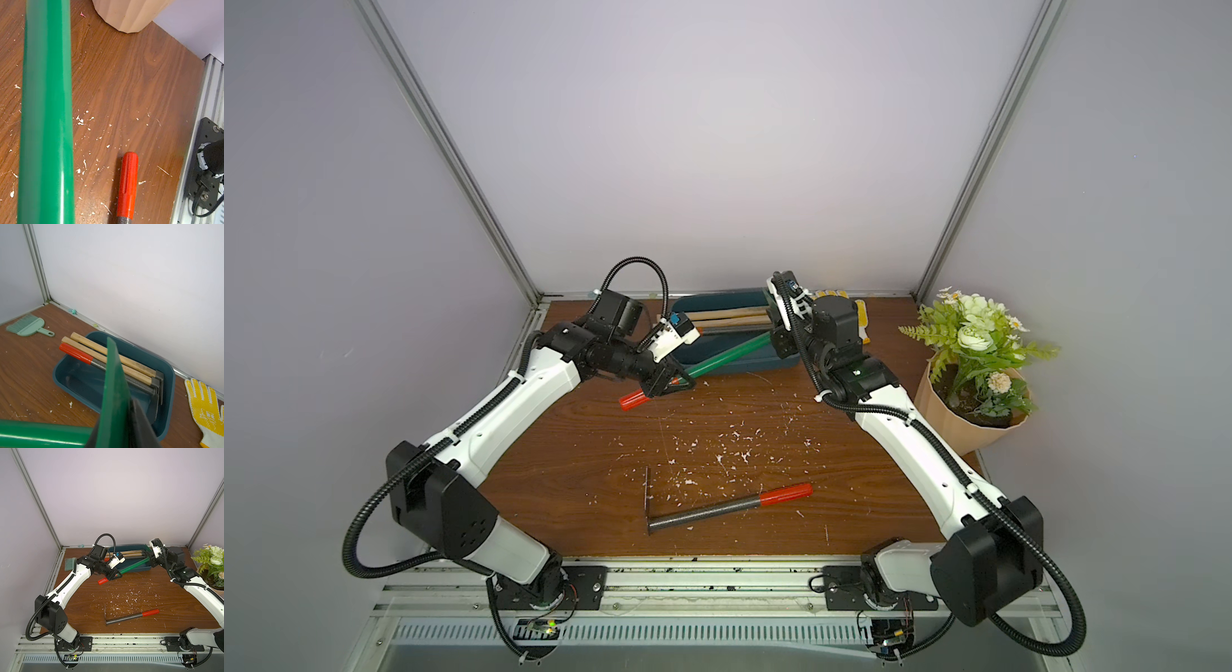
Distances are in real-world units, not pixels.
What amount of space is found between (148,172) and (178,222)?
10.0 centimetres

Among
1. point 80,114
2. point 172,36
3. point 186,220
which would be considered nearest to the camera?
point 80,114

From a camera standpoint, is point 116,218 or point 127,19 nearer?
point 116,218

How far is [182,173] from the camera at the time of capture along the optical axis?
481 millimetres

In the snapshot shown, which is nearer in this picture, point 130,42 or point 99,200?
point 99,200

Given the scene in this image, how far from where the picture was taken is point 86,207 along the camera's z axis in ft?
1.079

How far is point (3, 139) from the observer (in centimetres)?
29.6

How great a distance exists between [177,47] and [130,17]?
0.190 meters

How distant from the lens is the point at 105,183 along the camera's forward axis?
0.369m

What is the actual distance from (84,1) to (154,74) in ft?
0.735

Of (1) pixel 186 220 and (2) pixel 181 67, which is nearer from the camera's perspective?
(1) pixel 186 220

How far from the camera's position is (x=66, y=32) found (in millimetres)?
86

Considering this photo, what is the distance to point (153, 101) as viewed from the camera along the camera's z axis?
1.729 feet

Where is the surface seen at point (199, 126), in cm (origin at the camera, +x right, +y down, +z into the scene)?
(18.3, 3.8, 56.8)

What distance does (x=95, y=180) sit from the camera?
359 millimetres

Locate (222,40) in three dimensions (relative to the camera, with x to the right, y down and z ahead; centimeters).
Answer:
(25.3, -15.6, 68.9)

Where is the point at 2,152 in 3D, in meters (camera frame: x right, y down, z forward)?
(-0.161, 0.055, 0.286)

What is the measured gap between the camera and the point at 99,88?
0.454 metres

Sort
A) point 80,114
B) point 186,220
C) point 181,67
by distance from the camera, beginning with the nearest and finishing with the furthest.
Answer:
1. point 80,114
2. point 186,220
3. point 181,67

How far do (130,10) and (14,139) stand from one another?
0.352m

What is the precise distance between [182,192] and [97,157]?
19.2cm

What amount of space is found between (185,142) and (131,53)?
0.717ft

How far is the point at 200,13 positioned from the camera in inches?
25.71
